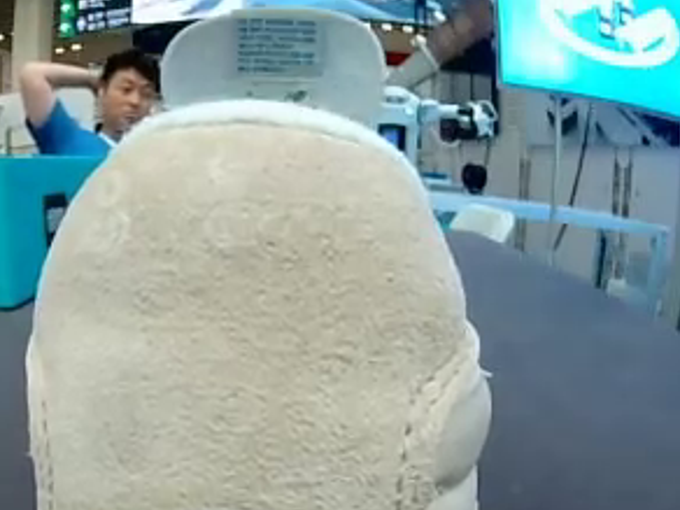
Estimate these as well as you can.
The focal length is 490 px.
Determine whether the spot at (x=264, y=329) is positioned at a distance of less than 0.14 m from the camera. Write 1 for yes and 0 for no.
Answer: 1
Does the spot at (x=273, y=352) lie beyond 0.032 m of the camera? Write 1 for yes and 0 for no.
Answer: 1
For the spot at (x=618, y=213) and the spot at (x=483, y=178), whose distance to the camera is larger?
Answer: spot at (x=483, y=178)
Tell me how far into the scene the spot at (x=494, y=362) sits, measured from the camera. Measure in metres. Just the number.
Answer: 0.3
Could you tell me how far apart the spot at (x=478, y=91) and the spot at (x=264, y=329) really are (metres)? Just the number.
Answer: 6.1
